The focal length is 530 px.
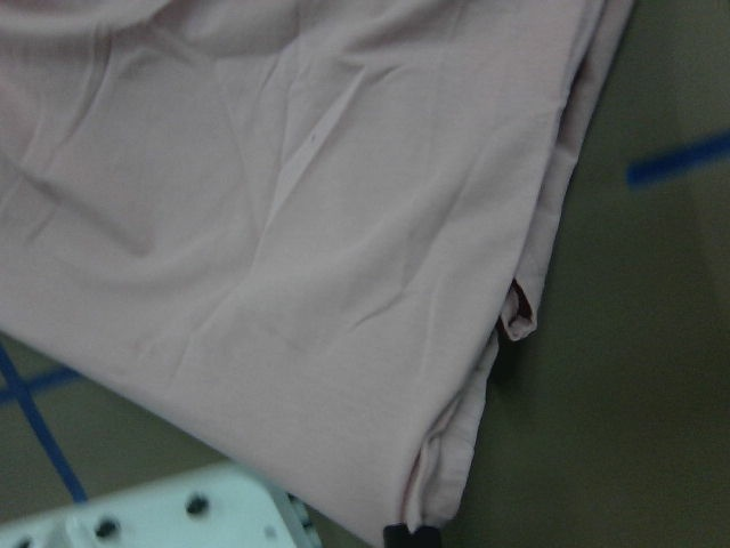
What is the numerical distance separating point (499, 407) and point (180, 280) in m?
0.169

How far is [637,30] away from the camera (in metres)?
0.211

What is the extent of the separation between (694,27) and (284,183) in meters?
0.181

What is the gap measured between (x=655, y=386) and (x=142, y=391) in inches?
9.65

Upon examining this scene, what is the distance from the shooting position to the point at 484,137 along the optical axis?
0.219 meters

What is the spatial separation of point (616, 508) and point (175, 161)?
274 mm

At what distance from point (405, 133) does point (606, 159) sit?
86 millimetres

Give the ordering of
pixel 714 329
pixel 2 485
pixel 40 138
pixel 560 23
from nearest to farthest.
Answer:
1. pixel 560 23
2. pixel 714 329
3. pixel 40 138
4. pixel 2 485

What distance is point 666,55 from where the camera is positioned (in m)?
0.211

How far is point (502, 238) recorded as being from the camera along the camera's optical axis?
0.214 m

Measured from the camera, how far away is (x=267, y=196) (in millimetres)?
250

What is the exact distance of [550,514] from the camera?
10.38 inches

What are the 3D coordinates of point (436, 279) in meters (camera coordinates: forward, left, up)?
(0.223, -0.030, -0.003)

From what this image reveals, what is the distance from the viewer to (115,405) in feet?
0.961

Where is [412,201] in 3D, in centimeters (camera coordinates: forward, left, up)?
(22.8, -2.0, 3.1)

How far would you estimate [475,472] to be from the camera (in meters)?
0.265

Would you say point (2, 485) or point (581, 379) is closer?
point (581, 379)

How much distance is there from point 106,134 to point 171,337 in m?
0.104

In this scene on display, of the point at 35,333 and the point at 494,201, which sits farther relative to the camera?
the point at 35,333

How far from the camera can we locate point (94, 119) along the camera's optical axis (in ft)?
0.838

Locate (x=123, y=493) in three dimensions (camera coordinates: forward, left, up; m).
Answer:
(0.304, 0.140, -0.128)

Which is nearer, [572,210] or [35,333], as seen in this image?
[572,210]

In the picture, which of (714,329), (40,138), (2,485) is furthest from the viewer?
(2,485)
